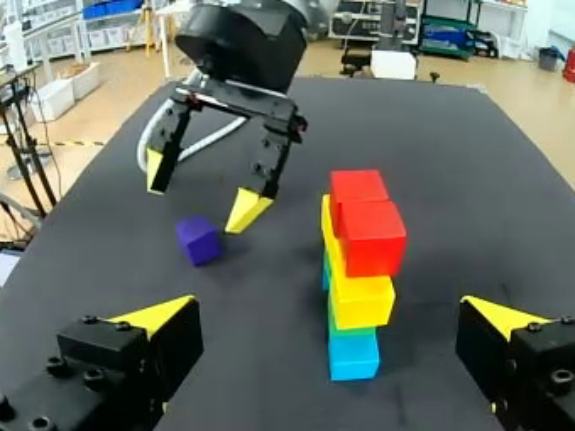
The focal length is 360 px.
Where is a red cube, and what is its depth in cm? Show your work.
Location: (374, 235)
Edge pixels: (372, 201), (372, 276)
Apparent span = 276 − 201 = 75 px
True span ≈ 4.1 cm
Depth = focal length × true span ÷ apparent span = 360 × 4.1 ÷ 75 = 19.7 cm
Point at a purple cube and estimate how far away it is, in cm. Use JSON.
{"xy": [198, 239], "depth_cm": 28.7}
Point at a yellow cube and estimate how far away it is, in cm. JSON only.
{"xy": [362, 300], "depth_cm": 18.2}
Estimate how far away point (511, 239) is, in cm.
34.6
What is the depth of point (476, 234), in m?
0.352
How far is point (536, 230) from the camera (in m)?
0.357
